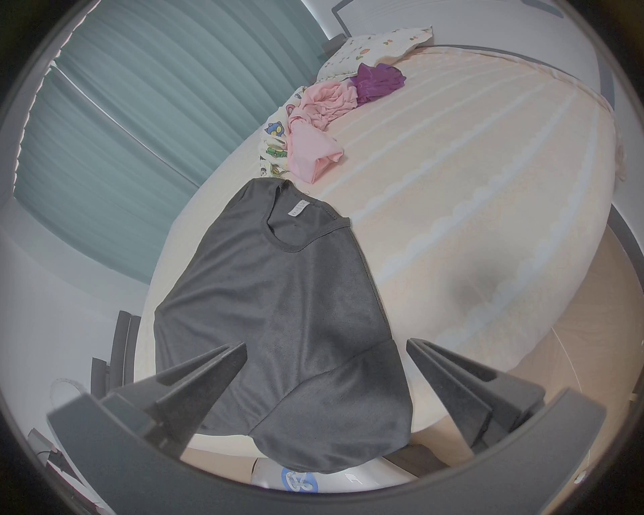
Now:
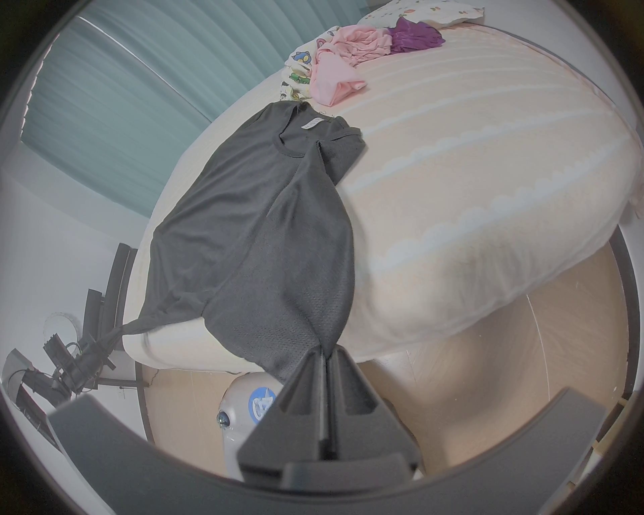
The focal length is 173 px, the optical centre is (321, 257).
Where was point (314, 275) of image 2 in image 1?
[334, 396]
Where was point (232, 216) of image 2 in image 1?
[236, 316]
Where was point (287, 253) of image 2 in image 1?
[303, 374]
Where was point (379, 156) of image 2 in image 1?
[375, 252]
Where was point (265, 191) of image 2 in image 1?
[265, 293]
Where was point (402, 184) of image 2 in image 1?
[404, 287]
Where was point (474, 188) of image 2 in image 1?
[476, 279]
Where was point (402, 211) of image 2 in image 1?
[408, 320]
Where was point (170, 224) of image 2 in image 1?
[171, 307]
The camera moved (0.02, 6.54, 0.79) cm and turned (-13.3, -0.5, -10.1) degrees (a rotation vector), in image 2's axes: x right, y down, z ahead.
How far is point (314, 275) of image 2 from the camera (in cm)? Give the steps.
Same point in image 1: (334, 396)
Lens distortion: too large to triangulate
Depth ≈ 12.6 cm
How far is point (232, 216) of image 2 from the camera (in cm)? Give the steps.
Same point in image 1: (236, 316)
Lens distortion: too large to triangulate
Depth ≈ 22.3 cm
